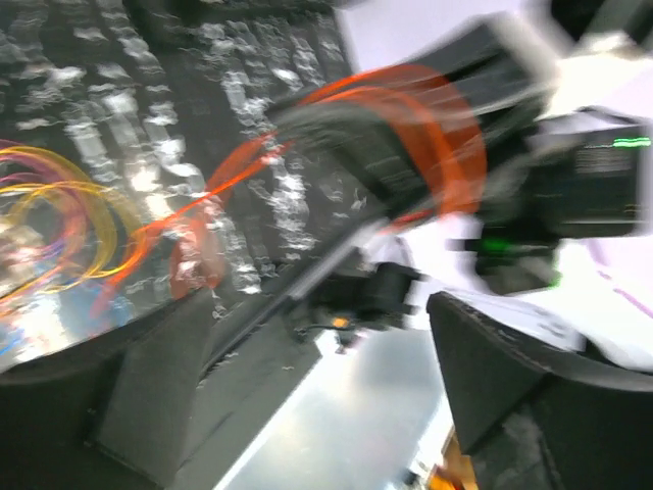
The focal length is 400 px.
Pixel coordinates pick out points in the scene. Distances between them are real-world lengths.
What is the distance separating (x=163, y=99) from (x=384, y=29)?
0.437 meters

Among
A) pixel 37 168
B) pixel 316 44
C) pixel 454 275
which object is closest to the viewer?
pixel 37 168

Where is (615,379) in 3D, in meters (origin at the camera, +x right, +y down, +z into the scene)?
(0.049, 0.022, 0.067)

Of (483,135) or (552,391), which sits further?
(483,135)

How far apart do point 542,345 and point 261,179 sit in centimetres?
46.8

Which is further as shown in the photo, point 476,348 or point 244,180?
point 244,180

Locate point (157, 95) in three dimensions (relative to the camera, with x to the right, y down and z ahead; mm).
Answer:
(-179, -161, 414)

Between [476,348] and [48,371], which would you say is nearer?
[48,371]

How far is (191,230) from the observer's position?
444mm

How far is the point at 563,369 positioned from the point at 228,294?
44.0cm

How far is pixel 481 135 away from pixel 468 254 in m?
0.148

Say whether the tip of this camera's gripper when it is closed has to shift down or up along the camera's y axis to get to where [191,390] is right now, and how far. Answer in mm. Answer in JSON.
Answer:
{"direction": "down", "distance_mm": 26}

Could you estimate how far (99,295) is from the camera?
1.211 feet

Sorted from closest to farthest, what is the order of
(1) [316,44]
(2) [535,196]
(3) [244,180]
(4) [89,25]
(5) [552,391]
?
1. (5) [552,391]
2. (2) [535,196]
3. (4) [89,25]
4. (3) [244,180]
5. (1) [316,44]

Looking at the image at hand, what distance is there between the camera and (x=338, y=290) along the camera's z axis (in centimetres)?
58.0

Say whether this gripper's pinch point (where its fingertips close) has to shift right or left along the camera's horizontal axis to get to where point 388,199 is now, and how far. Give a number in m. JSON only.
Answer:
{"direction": "right", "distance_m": 0.032}

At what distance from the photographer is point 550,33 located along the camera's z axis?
0.630 ft

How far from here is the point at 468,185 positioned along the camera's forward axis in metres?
0.203

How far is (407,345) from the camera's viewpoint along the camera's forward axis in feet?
2.689

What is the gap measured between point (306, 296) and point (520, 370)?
505 mm

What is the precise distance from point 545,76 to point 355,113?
81 millimetres

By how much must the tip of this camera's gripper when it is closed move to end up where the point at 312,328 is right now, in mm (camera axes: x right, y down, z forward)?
(-21, 98, 439)

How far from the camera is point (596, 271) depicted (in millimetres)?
348

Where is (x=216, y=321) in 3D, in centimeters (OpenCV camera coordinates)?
(-13.1, 8.5, 46.9)

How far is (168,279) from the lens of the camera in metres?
0.423

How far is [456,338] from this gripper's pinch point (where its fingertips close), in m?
0.051

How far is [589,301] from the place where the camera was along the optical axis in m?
0.346
